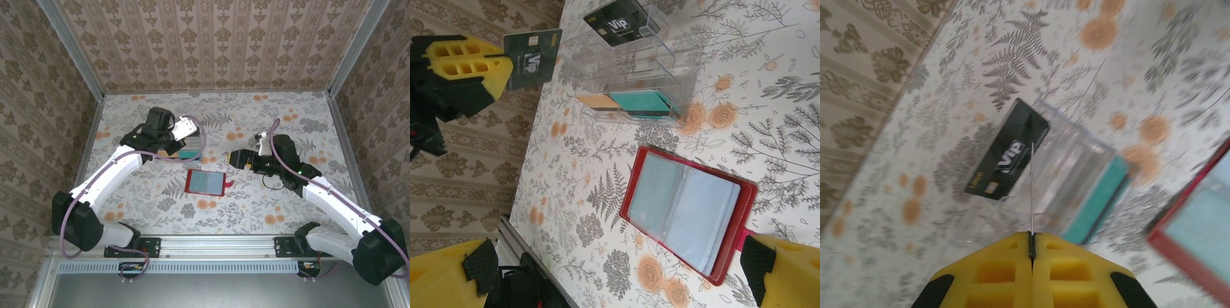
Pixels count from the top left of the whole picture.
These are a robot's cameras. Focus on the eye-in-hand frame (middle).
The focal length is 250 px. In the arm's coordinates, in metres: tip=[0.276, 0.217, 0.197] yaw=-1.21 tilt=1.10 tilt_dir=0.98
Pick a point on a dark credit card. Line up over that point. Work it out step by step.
Dark credit card: at (532, 58)
Where the gripper would land: (783, 247)
Offset right in the picture ≈ -0.122 m
Offset up in the picture ≈ 0.175 m
Picture right, in the arm's axes = (cos(yaw), sin(yaw)) = (cos(-1.21), sin(-1.21)) = (0.353, -0.936)
Picture up, in the arm's axes = (-sin(yaw), cos(yaw)) = (0.936, 0.353)
Move = offset right × picture right + offset up × picture up = -0.122 × (0.353, -0.936) + 0.175 × (0.936, 0.353) = (0.121, 0.176) m
Goal = tip + move = (0.276, 0.217) + (0.121, 0.176) = (0.397, 0.393) m
Length of the move = √(0.121² + 0.176²) = 0.214 m
Lined up before the move (within 0.02 m)? 0.214 ≥ 0.02, so no
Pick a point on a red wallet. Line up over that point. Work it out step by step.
Red wallet: at (685, 209)
Where the gripper would land: (783, 247)
Offset right in the picture ≈ -0.083 m
Offset up in the picture ≈ 0.042 m
Picture right, in the arm's axes = (cos(yaw), sin(yaw)) = (cos(-1.21), sin(-1.21)) = (0.353, -0.936)
Picture up, in the arm's axes = (-sin(yaw), cos(yaw)) = (0.936, 0.353)
Move = offset right × picture right + offset up × picture up = -0.083 × (0.353, -0.936) + 0.042 × (0.936, 0.353) = (0.010, 0.093) m
Goal = tip + move = (0.276, 0.217) + (0.010, 0.093) = (0.286, 0.310) m
Length of the move = √(0.010² + 0.093²) = 0.094 m
Lined up before the move (within 0.02 m)? 0.094 ≥ 0.02, so no
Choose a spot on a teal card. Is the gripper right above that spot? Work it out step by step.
Teal card: at (644, 103)
Where the gripper would land: (783, 247)
Offset right in the picture ≈ -0.106 m
Offset up in the picture ≈ 0.173 m
Picture right, in the arm's axes = (cos(yaw), sin(yaw)) = (cos(-1.21), sin(-1.21)) = (0.353, -0.936)
Picture up, in the arm's axes = (-sin(yaw), cos(yaw)) = (0.936, 0.353)
Move = offset right × picture right + offset up × picture up = -0.106 × (0.353, -0.936) + 0.173 × (0.936, 0.353) = (0.125, 0.160) m
Goal = tip + move = (0.276, 0.217) + (0.125, 0.160) = (0.401, 0.377) m
Length of the move = √(0.125² + 0.160²) = 0.203 m
Lined up (within 0.02 m)? 0.203 ≥ 0.02, so no
